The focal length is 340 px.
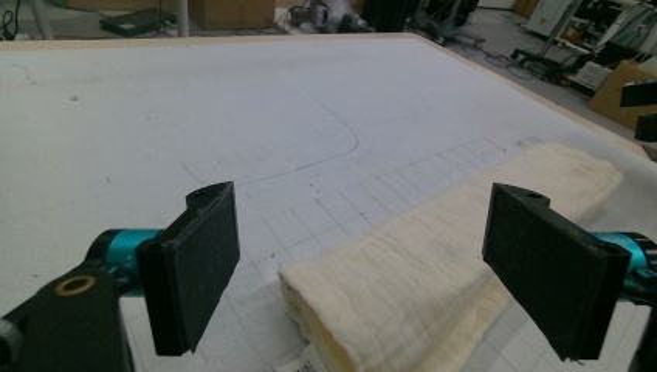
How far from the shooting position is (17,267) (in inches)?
5.91

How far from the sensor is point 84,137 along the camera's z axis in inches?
8.73

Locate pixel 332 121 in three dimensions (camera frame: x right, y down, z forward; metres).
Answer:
(0.003, -0.059, 0.308)

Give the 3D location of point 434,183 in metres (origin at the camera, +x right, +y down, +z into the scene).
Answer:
(0.085, -0.002, 0.269)

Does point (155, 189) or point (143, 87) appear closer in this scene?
point (155, 189)

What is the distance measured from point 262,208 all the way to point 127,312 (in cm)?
8.9

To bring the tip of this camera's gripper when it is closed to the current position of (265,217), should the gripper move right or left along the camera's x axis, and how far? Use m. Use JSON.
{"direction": "left", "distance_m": 0.048}

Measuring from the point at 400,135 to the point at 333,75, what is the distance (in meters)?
0.128

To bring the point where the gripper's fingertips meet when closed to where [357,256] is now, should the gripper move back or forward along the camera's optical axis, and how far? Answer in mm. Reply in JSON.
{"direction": "forward", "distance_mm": 53}

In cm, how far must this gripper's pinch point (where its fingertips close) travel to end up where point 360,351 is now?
5.6

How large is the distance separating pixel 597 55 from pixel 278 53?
371.2 cm

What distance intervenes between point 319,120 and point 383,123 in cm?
6.5

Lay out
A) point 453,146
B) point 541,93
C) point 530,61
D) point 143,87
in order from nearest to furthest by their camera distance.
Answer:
point 143,87, point 453,146, point 541,93, point 530,61

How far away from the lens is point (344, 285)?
0.148 m

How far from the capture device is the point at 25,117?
22.5cm

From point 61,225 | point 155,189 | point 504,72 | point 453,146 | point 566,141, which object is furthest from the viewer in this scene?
point 504,72

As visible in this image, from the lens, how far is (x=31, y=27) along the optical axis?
1.643 m

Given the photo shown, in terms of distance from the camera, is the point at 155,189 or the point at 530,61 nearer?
the point at 155,189

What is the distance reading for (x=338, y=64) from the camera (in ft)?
1.380

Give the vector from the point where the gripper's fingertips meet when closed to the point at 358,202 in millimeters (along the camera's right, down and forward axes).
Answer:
(11, 4, 119)

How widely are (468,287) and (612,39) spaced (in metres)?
4.074

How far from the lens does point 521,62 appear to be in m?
3.215

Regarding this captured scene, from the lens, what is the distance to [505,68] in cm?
302.0

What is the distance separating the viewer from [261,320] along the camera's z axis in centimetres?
15.6

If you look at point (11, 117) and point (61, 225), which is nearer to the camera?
point (61, 225)

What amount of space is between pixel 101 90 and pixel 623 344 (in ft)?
1.289

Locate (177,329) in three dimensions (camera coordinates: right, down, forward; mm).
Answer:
(-29, 28, 65)
